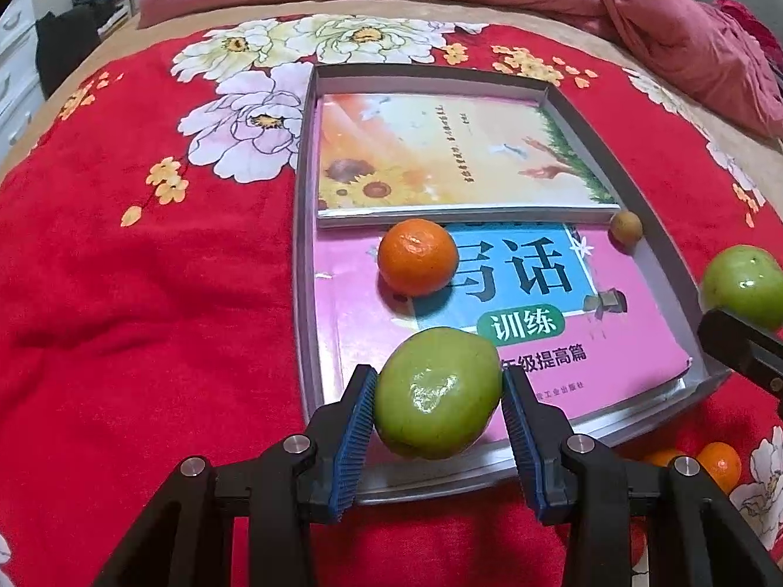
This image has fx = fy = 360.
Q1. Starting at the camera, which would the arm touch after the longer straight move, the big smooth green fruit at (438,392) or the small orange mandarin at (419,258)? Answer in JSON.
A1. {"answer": "the small orange mandarin"}

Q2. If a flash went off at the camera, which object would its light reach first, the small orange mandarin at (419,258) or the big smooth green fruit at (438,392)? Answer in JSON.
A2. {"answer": "the big smooth green fruit"}

